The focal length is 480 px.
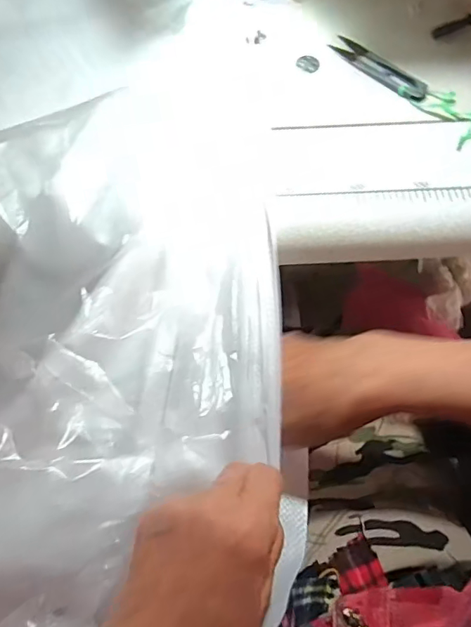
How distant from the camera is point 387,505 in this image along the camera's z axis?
351 millimetres

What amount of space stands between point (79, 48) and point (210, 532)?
0.341m

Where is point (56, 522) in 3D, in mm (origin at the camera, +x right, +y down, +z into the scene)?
(-95, 111, 270)

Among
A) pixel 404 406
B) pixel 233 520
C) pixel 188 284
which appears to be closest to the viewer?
pixel 233 520

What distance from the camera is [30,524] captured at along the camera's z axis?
0.874ft

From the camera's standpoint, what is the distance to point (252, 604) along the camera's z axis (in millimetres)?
223

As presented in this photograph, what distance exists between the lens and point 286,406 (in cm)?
29.9

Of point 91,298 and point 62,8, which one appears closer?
point 91,298

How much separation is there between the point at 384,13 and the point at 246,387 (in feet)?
1.206

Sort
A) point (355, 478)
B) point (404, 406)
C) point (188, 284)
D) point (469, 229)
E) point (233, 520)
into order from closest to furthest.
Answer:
1. point (233, 520)
2. point (404, 406)
3. point (188, 284)
4. point (469, 229)
5. point (355, 478)

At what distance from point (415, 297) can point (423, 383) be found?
0.909 ft

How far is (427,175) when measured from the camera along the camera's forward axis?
13.90 inches

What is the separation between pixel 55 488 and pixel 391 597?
0.605ft

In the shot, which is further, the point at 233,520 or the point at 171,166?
the point at 171,166

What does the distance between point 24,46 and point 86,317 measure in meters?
0.216

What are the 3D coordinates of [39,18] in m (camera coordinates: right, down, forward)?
(-0.154, -0.233, 0.368)

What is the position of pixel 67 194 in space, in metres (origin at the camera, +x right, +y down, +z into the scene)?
(-0.115, -0.082, 0.328)

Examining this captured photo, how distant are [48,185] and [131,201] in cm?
5.8

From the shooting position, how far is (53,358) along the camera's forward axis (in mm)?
276

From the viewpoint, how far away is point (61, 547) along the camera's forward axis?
0.882 ft

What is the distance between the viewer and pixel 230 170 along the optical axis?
13.91 inches

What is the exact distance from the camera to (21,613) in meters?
0.258

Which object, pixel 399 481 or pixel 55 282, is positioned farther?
pixel 399 481
